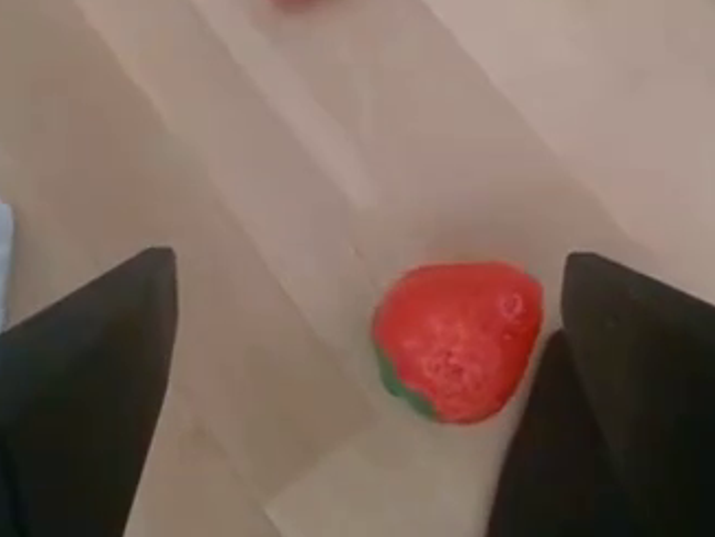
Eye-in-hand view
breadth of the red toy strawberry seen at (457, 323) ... 42 millimeters
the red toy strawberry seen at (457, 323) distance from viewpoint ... 186 millimeters
